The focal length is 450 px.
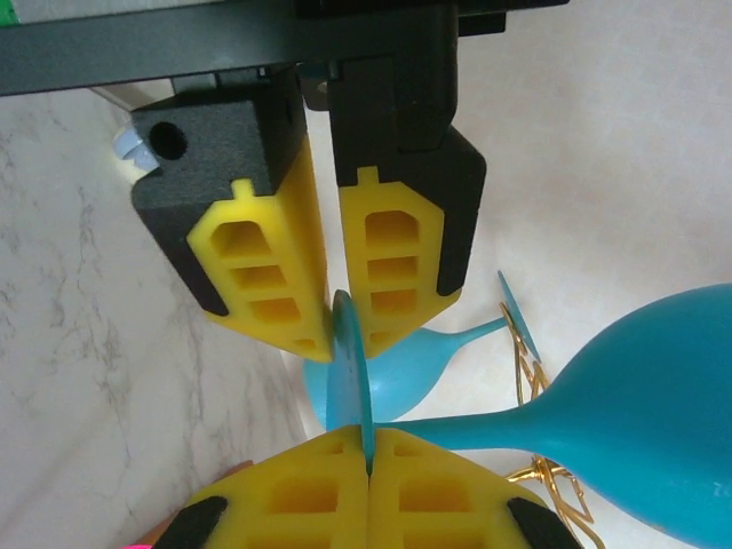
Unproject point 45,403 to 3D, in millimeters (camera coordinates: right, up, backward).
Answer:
(-237, -92, -329)

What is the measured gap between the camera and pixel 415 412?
663mm

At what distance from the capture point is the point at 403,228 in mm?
89

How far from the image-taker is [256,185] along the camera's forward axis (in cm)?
7.7

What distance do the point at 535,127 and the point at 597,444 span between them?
63.4 centimetres

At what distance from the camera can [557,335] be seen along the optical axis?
0.620m

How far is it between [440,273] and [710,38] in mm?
749

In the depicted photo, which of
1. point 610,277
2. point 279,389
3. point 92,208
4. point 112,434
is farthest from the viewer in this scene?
point 279,389

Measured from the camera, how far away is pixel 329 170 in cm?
73.8

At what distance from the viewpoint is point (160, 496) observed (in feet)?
1.299

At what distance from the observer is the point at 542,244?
636 millimetres

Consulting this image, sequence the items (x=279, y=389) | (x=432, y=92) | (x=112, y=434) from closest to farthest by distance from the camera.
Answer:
(x=432, y=92) → (x=112, y=434) → (x=279, y=389)

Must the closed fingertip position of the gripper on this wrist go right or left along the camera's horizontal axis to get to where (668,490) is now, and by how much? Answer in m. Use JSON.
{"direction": "right", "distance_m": 0.071}

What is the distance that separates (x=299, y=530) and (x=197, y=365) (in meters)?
0.495

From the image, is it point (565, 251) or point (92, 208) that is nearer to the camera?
point (92, 208)

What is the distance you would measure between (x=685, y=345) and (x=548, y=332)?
543mm

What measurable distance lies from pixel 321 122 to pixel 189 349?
0.436 m

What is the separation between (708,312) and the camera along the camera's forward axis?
117 mm

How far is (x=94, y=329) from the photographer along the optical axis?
39.6cm

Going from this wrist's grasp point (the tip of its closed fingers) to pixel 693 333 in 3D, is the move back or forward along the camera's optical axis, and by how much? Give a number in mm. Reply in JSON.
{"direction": "forward", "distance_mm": 20}

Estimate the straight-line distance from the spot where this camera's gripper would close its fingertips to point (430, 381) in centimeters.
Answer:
26.0

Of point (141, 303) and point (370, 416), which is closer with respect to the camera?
point (370, 416)

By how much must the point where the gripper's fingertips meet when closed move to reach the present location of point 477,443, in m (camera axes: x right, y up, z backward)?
(0.029, -0.007, -0.024)

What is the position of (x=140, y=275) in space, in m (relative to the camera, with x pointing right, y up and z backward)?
(-0.242, 0.003, -0.481)

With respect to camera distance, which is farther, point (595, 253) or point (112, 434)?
point (595, 253)

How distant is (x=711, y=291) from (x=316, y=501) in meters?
0.124

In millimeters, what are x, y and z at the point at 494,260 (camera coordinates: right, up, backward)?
(187, 26, -653)
